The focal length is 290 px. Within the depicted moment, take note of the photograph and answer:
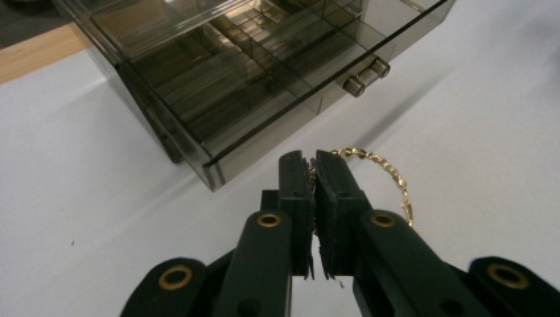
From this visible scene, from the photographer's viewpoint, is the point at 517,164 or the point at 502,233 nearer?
the point at 502,233

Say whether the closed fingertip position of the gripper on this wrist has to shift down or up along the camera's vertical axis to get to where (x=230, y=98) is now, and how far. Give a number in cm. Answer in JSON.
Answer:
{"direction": "up", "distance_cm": 5.6}

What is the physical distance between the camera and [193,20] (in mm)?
173

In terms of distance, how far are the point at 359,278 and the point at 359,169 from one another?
6.64 inches

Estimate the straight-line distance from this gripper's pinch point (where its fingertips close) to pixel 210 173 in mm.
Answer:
47

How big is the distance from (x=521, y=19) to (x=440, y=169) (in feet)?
0.850

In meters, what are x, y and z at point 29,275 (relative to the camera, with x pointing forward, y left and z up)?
(0.195, 0.171, -0.080)

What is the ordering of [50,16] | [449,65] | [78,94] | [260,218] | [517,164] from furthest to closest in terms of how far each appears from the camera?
[50,16]
[449,65]
[78,94]
[517,164]
[260,218]

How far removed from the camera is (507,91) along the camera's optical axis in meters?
0.283

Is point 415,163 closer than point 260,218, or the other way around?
point 260,218

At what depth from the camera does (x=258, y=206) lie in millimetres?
221

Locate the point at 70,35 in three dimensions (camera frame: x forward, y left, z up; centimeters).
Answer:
(35.6, 26.2, 15.5)

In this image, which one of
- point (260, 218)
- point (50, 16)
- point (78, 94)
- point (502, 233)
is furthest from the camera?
point (50, 16)

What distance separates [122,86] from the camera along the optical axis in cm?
18.5

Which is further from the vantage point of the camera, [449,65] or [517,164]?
[449,65]

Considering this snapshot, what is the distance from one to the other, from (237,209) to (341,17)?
195 mm

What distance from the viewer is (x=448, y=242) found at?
20.7 cm

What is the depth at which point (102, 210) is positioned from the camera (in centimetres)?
21.8

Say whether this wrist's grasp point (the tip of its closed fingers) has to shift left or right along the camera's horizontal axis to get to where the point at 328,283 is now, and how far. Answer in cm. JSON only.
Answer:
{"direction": "right", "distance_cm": 2.3}

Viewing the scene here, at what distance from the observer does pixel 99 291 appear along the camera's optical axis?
189mm

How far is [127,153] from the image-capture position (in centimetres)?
24.4

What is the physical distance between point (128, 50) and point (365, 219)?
0.153 metres

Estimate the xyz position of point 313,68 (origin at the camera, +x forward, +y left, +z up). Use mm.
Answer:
(293, -34, 93)

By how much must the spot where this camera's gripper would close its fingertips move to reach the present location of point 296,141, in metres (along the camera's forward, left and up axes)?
(0.138, -0.005, 0.022)

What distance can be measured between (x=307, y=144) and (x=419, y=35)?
11.9 centimetres

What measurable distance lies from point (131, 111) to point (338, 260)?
249 millimetres

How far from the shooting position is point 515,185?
0.230 metres
